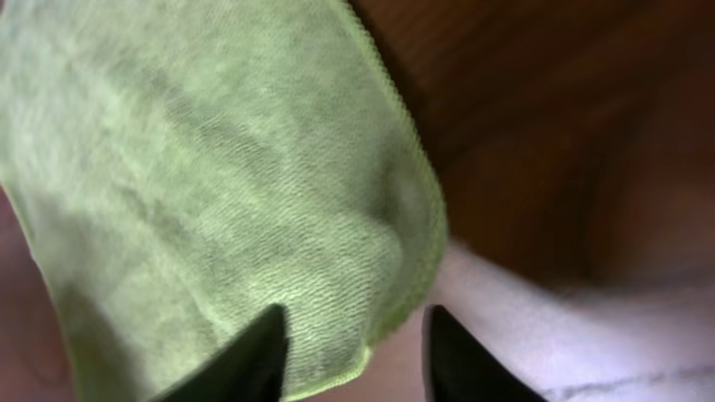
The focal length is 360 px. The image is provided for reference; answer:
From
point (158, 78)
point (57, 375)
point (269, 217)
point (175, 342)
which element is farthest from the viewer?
point (57, 375)

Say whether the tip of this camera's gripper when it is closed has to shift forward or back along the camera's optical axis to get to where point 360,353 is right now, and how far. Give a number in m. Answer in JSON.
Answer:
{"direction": "forward", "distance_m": 0.041}

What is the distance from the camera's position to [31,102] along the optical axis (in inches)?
9.44

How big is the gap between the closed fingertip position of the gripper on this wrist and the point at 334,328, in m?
0.06

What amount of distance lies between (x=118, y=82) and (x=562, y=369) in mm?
234

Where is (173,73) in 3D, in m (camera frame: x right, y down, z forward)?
(-0.085, -0.060, 0.170)

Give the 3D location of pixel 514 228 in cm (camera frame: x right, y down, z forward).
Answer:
(4.8, 0.9, 10.9)

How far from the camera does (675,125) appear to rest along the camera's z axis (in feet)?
0.28

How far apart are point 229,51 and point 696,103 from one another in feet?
0.50

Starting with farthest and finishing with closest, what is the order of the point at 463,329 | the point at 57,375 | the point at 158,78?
1. the point at 57,375
2. the point at 158,78
3. the point at 463,329

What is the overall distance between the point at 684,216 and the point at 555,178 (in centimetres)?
3.0

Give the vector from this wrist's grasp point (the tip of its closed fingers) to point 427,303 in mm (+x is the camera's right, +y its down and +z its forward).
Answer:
(26, 1, 31)

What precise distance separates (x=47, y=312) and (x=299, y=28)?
0.32 metres

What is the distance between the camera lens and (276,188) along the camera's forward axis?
5.89 inches

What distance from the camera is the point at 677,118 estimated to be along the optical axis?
0.283 ft

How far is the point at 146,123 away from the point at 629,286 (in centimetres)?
21.0

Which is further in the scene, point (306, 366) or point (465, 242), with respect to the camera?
point (306, 366)

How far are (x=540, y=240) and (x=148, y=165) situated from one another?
0.19 meters

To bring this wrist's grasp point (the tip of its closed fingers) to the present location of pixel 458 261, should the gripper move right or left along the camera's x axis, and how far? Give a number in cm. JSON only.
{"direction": "right", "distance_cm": 3.4}

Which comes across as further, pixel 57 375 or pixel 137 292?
pixel 57 375

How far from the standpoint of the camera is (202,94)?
0.534ft

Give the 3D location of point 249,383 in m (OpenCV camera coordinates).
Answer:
(-0.018, 0.032, 0.062)

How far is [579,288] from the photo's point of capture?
0.336 feet

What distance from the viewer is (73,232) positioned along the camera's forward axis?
24.6 cm

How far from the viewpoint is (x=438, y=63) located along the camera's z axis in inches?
4.40

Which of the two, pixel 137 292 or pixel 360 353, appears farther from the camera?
pixel 137 292

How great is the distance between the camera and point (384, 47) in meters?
0.12
